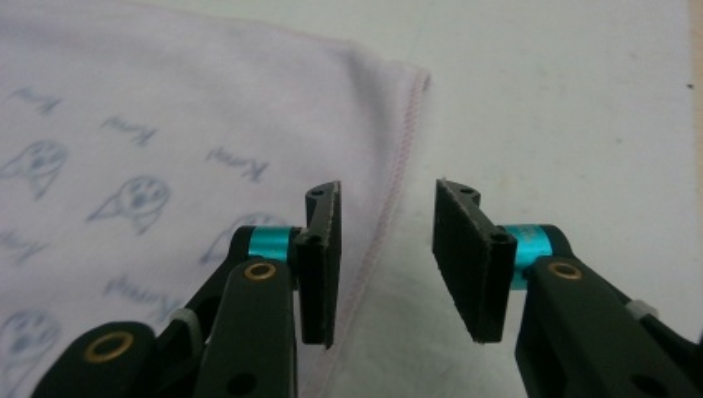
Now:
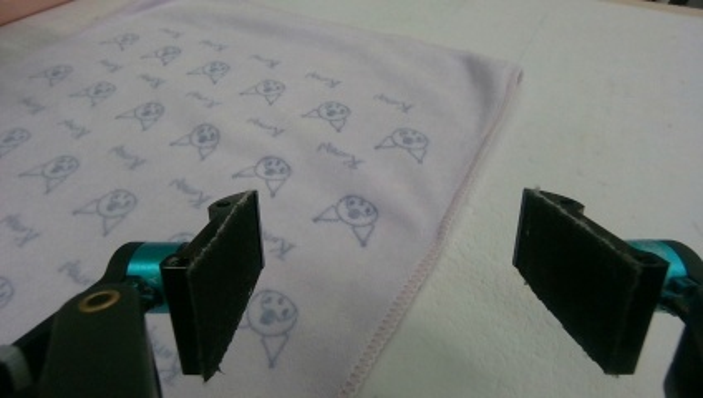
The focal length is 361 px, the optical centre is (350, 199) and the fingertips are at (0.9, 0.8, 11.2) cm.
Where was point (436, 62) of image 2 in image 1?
[305, 67]
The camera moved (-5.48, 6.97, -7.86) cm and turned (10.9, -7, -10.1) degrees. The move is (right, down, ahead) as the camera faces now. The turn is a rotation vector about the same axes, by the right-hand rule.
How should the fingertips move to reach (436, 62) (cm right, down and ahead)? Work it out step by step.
Same point in image 1: (305, 67)
Lens distortion: small
With the camera's turn undone = (305, 67) rotated by (-10.9, 7, 10.1) degrees = (367, 139)
Parallax in y = 139 - 62 = 77 px
Pixels from centre = 139 - 199 = -60 px
Depth = (focal length · move down - pixels from centre · move ahead) / parallax = (361 · 6.97 - (-60) · (-7.86)) / 77 = (2516.17 - 471.6) / 77 = 2044.57 / 77 = 26.6 cm
Right of the camera = (x - centre x) · depth / focal length = (436 - 350) · 26.6 / 361 = 6.3 cm
Down from the camera = (y - centre y) · depth / focal length = (62 - 199) · 26.6 / 361 = -10.1 cm
Offset = (right, down, depth) - fingertips = (6.3, -10.1, 26.6) - (0.9, 0.8, 11.2) = (5.4, -10.9, 15.4) cm
Is that point where the fingertips would close? no
